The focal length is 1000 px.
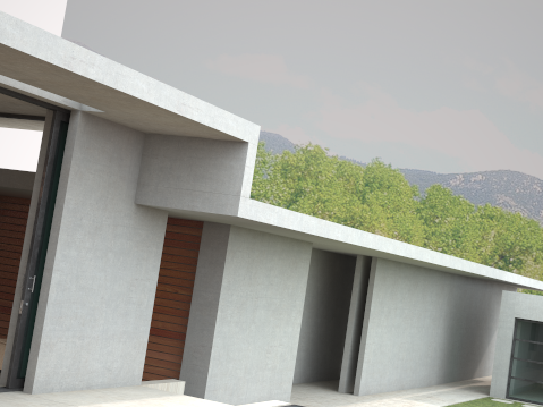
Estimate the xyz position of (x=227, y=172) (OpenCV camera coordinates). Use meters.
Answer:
(-0.54, -0.38, 12.36)

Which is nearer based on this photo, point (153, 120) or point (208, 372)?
point (153, 120)

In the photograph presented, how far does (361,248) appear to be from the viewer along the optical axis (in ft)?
58.0

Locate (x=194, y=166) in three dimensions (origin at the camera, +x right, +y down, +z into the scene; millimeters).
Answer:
(-962, -470, 12556)

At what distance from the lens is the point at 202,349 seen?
15283 millimetres

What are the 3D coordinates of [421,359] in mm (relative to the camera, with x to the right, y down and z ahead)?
(3807, 3971, 25523)

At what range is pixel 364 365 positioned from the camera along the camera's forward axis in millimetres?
21615

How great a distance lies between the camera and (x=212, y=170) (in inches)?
490

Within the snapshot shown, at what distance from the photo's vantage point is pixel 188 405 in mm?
12327

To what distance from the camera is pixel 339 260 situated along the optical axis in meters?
23.7

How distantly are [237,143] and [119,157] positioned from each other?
1.48m

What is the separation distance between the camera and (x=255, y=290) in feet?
53.7

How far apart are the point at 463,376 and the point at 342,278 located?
7.71 meters

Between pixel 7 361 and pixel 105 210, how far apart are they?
6.92ft

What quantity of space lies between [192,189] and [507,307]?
15.8 metres

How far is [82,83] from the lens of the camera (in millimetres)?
9591

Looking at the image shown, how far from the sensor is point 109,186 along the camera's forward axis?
40.5 feet

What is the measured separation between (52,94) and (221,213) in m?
2.54

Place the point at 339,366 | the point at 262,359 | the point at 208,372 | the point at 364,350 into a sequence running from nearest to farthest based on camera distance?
the point at 208,372, the point at 262,359, the point at 364,350, the point at 339,366

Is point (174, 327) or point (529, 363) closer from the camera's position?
point (174, 327)

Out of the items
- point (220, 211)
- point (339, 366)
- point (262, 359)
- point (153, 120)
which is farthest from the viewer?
point (339, 366)

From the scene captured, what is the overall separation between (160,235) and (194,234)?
7.73 ft

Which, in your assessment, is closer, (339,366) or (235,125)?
(235,125)
